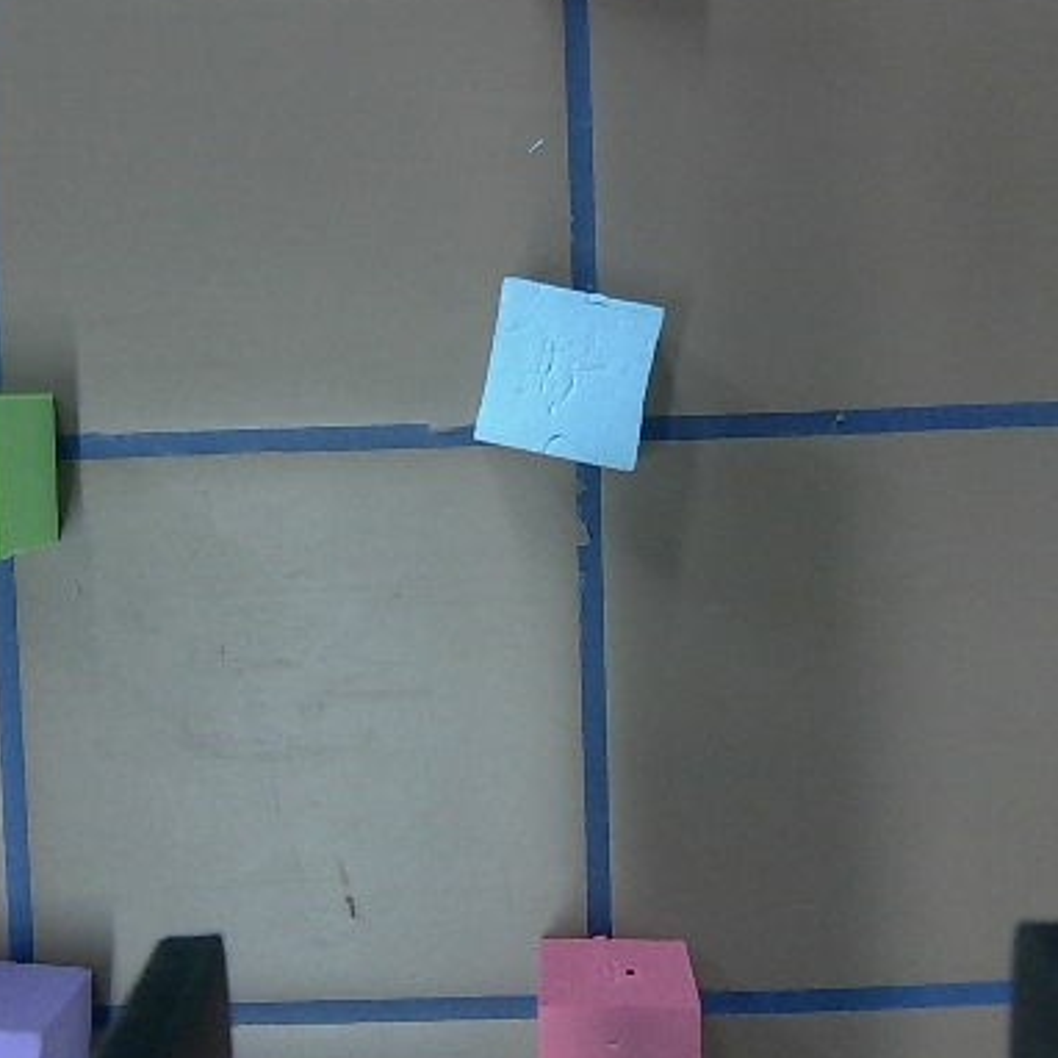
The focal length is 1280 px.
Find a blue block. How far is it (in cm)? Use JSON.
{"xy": [569, 372], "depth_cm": 46.1}
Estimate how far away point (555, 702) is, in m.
0.527
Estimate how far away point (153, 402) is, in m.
0.522
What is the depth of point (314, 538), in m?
0.524
